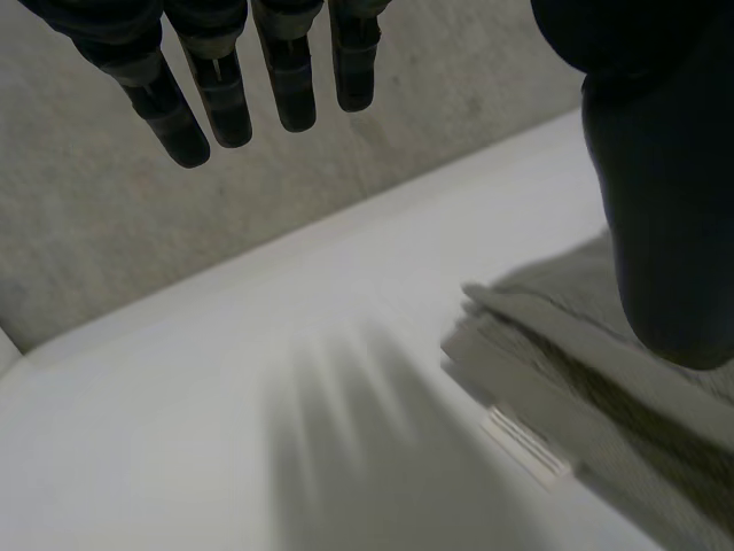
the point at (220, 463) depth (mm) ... 316
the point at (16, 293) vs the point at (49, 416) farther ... point at (16, 293)
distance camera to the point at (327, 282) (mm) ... 511
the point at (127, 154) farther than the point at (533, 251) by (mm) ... 185
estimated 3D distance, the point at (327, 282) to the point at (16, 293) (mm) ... 465
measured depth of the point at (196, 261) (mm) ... 679
